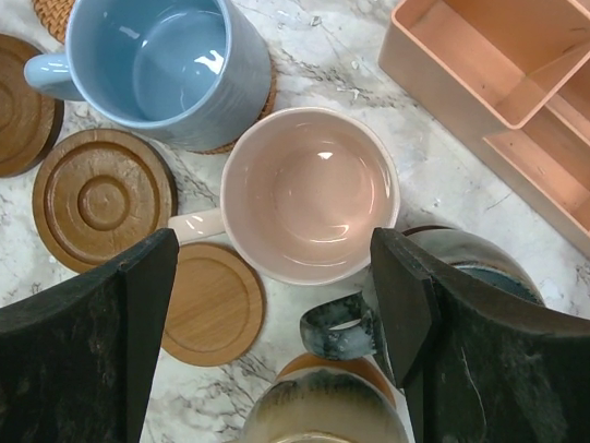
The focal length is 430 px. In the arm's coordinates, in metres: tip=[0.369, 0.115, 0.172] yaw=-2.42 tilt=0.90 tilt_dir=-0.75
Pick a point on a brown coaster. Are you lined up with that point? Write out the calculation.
Brown coaster: at (1, 127)
Where the gripper would land if it went straight down: (306, 213)
Offset right in the image ~ -0.232 m
Offset up in the image ~ 0.065 m
Image right, in the arm's axes = (cos(yaw), sin(yaw)) = (cos(-2.42), sin(-2.42)) = (-0.751, -0.661)
Image up, in the arm's axes = (-sin(yaw), cos(yaw)) = (0.661, -0.751)
Move = offset right * image right + offset up * image up = -0.232 * (-0.751, -0.661) + 0.065 * (0.661, -0.751) = (0.217, 0.105) m
Goal = tip + move = (0.369, 0.115) + (0.217, 0.105) = (0.586, 0.220) m
Length of the move = sqrt(0.217**2 + 0.105**2) = 0.241 m
Lined up (within 0.02 m)? 0.241 >= 0.02, so no
